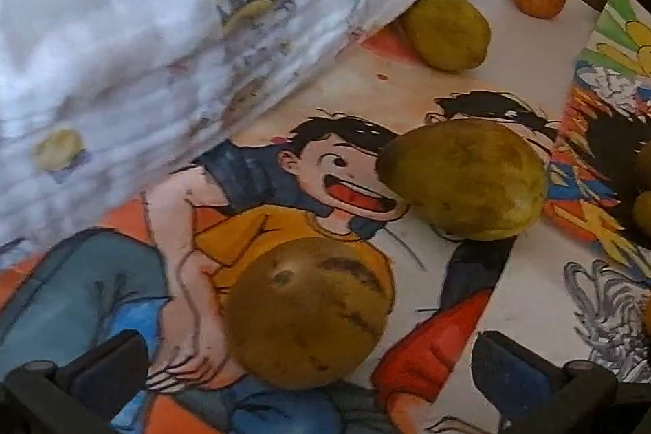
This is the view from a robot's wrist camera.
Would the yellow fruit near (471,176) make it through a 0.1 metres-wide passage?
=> Yes
